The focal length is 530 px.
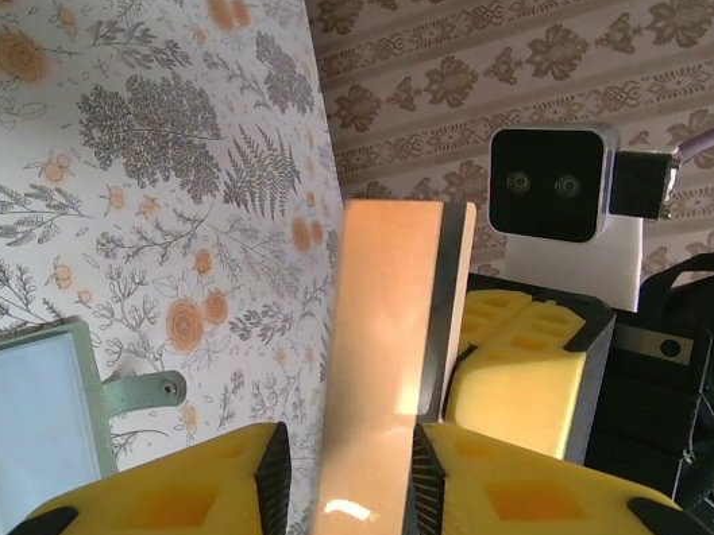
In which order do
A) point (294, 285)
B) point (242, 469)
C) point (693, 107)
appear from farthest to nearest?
point (693, 107), point (294, 285), point (242, 469)

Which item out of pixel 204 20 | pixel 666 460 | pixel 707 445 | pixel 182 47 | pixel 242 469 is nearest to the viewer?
pixel 242 469

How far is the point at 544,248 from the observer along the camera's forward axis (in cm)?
20.6

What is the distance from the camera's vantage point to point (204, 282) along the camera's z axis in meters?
0.418

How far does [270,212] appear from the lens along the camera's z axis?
1.730 ft

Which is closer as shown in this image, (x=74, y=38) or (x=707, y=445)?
(x=707, y=445)

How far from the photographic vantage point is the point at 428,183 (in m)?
0.728

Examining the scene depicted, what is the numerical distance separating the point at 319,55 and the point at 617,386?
0.692 metres

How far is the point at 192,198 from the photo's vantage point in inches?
16.43

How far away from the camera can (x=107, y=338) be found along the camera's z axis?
0.324m

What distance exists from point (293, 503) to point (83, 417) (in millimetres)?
258

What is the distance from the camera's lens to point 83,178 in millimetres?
322

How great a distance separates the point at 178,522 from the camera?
0.235ft

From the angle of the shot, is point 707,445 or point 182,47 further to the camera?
point 182,47

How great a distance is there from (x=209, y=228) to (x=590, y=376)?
1.141 ft

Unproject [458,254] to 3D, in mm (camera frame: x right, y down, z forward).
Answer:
(23, -3, 121)

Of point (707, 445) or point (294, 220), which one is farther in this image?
point (294, 220)

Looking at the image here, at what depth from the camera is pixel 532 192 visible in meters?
0.199

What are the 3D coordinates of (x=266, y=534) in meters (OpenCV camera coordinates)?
(-0.013, 0.037, 0.073)

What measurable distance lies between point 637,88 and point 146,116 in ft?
1.802

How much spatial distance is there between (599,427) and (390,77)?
2.070ft

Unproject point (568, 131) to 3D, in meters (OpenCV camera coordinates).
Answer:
(0.075, -0.048, 0.186)

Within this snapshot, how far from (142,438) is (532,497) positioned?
1.061ft
